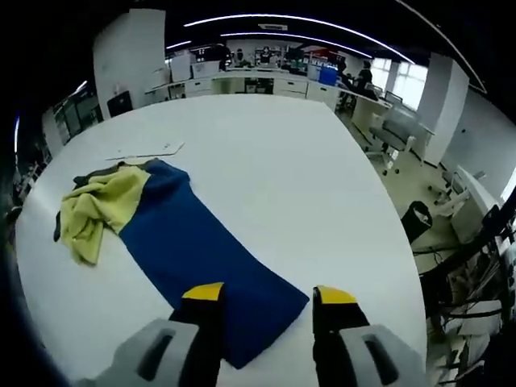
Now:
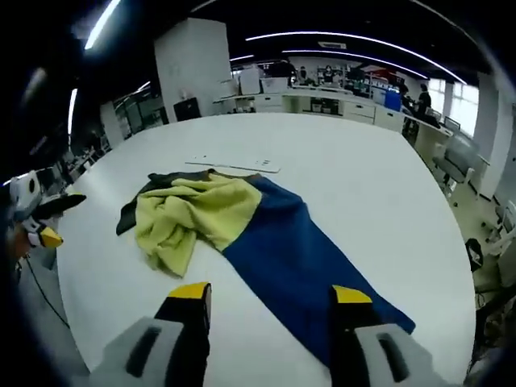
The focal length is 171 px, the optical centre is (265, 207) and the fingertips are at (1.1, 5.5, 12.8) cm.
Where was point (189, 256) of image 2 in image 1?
[99, 244]
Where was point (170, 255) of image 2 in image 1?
[85, 247]
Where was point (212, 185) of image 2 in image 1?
[113, 176]
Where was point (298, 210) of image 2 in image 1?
[180, 185]
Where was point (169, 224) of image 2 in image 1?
[81, 218]
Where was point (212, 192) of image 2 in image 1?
[111, 182]
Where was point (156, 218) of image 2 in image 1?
[70, 216]
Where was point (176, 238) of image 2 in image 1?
[88, 230]
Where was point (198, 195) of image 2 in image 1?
[102, 188]
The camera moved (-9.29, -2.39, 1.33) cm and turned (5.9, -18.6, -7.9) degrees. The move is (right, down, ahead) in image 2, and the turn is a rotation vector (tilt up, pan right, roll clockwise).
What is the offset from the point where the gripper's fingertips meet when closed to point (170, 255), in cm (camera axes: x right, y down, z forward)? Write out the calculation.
Match in image 1: (85, 247)
Lens distortion: too large to triangulate
Estimated depth ≈ 20.0 cm
Right of the camera ≈ -13.0 cm
Down from the camera ≈ 6.6 cm
From the fingertips = (right, down, depth) - fingertips = (-13.0, 6.6, 20.0) - (1.1, 5.5, 12.8) = (-14.1, 1.1, 7.2) cm
Would the fingertips close on that exact spot? no
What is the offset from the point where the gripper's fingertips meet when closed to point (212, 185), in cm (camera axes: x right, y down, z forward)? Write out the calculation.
Match in image 1: (113, 176)
Lens distortion: too large to triangulate
Estimated depth ≈ 27.3 cm
Right of the camera ≈ -8.9 cm
Down from the camera ≈ -3.7 cm
From the fingertips = (right, down, depth) - fingertips = (-8.9, -3.7, 27.3) - (1.1, 5.5, 12.8) = (-10.0, -9.2, 14.5) cm
Would the fingertips close on that exact spot? no
